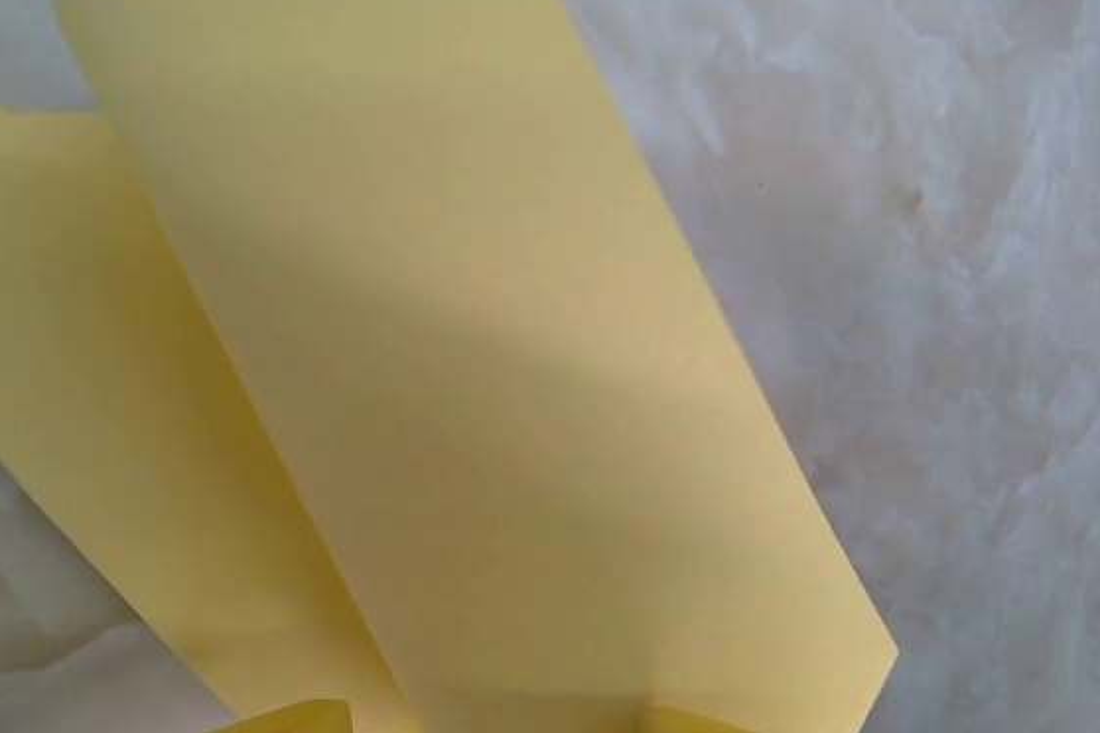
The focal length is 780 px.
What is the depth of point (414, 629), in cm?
9.0
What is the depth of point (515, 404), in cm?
8.7
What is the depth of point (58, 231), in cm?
9.4
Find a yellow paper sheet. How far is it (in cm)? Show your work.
Pixel: (426, 235)
Edges: (297, 478), (698, 272)
Span in pixels = √((698 − 297)² + (478 − 272)²) = 451 px
True span ≈ 5.3 cm
Depth = focal length × true span ÷ span in pixels = 780 × 5.3 ÷ 451 = 9.2 cm
